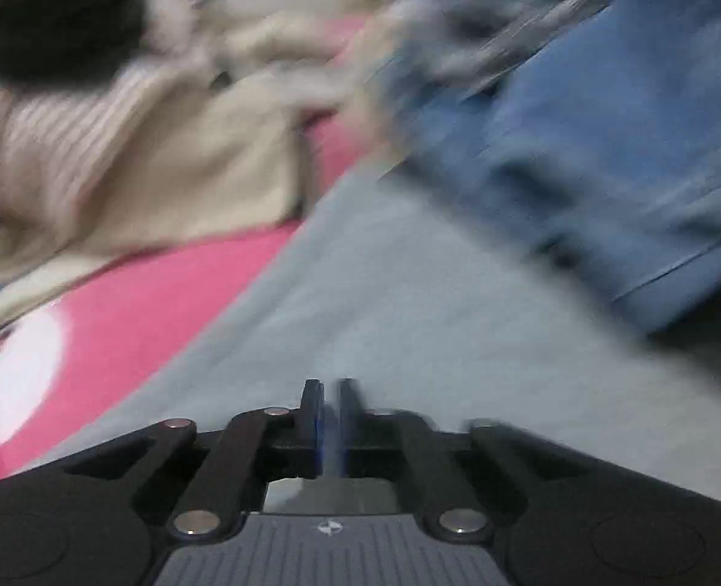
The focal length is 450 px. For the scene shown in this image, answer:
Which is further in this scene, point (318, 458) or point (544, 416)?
point (544, 416)

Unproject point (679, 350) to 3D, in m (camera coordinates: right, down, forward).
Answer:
(0.123, 0.023, 0.143)

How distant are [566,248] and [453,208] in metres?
0.057

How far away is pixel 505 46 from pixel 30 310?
346 mm

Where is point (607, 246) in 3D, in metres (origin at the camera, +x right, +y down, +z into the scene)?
(0.097, -0.018, 0.160)

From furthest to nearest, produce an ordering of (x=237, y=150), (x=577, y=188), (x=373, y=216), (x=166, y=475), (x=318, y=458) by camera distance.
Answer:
(x=237, y=150)
(x=373, y=216)
(x=577, y=188)
(x=318, y=458)
(x=166, y=475)

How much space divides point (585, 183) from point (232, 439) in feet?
0.531

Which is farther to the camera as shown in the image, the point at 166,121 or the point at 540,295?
the point at 166,121

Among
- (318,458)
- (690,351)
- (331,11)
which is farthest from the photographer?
(331,11)

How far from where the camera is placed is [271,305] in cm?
20.5

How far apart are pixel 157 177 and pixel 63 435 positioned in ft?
0.556

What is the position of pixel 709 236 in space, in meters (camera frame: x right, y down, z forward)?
(0.121, -0.018, 0.123)

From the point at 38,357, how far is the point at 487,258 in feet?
0.848

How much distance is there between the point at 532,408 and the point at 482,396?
0.063 ft

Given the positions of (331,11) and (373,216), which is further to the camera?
(331,11)

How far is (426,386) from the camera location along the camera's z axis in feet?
0.546

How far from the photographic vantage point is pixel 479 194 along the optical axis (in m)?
0.197

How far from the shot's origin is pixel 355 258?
0.210 metres

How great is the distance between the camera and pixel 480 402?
158 mm

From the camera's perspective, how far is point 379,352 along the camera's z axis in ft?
0.589

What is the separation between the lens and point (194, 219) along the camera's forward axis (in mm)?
284

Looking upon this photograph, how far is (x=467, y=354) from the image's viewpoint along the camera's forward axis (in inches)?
6.72

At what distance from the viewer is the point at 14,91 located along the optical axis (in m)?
0.218
